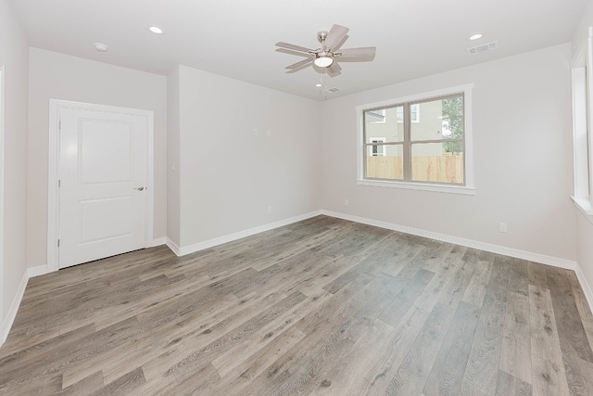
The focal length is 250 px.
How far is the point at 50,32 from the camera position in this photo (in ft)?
8.84

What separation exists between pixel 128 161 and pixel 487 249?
5.56 metres

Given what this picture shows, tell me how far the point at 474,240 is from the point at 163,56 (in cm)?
522

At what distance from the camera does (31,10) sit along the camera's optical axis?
2.33 m

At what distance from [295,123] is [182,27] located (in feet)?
10.0

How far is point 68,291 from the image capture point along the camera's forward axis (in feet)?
8.86

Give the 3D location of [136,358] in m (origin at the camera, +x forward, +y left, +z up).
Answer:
(1.77, 1.13, -1.14)

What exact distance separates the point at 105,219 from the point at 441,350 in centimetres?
432

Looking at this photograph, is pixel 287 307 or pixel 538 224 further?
pixel 538 224

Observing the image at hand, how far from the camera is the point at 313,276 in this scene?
3.01 m

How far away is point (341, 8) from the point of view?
2.33 m

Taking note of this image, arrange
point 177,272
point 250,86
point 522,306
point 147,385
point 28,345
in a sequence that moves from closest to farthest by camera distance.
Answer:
point 147,385 < point 28,345 < point 522,306 < point 177,272 < point 250,86

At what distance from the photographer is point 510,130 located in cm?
345

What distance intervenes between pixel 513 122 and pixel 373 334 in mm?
3476

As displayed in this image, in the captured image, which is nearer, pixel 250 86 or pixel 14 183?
pixel 14 183

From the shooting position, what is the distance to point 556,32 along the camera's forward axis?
9.13 ft

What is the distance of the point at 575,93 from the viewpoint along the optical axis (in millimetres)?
2863

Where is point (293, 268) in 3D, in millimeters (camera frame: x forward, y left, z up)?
(3252, 42, -919)

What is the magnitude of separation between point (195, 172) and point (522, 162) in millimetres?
4646

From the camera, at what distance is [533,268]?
10.3 ft

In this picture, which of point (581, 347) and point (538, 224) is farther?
point (538, 224)

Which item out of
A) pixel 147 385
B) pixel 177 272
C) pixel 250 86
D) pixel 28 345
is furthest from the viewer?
pixel 250 86

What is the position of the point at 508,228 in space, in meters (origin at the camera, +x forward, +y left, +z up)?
(3.55, -3.02, -0.44)
